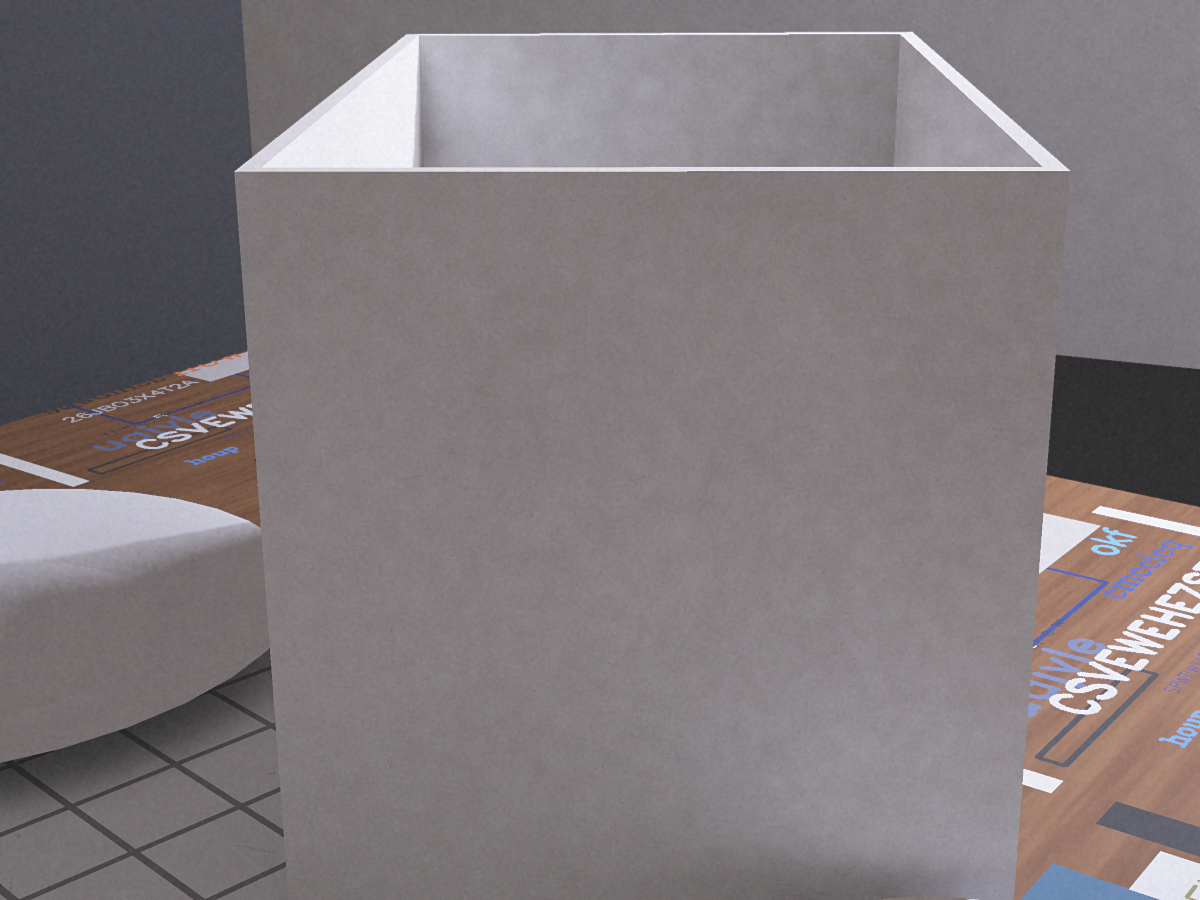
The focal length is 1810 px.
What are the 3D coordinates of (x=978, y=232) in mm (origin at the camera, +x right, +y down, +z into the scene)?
(91, -52, 435)

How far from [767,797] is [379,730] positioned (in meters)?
0.106

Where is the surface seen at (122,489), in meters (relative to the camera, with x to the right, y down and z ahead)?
(-0.229, 0.019, 0.867)

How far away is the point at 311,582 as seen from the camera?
472 mm

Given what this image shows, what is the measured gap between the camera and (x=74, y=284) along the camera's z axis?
1072 millimetres

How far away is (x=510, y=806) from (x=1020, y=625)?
14.5 centimetres

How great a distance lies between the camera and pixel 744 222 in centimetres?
43.6

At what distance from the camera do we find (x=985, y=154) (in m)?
0.514

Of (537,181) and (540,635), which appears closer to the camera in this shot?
(537,181)

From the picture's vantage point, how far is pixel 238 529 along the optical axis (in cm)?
77.2

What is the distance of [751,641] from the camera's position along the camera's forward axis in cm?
47.3

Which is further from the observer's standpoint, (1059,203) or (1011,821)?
(1011,821)

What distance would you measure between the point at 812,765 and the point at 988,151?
0.584ft

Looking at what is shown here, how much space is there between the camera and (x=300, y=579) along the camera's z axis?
47.2 cm

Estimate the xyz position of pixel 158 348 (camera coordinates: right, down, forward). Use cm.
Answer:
(-27.7, -6.4, 113.4)

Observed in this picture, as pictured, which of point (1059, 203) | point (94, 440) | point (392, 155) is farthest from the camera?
point (94, 440)

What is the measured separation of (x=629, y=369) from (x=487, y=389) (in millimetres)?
36

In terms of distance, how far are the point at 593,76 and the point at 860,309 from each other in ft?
1.001

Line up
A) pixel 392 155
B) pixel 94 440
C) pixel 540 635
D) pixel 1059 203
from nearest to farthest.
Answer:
pixel 1059 203, pixel 540 635, pixel 392 155, pixel 94 440

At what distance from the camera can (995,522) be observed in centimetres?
45.9

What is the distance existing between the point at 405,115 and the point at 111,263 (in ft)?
1.531

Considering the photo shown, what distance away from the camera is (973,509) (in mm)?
458

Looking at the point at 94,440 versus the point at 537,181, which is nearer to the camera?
the point at 537,181
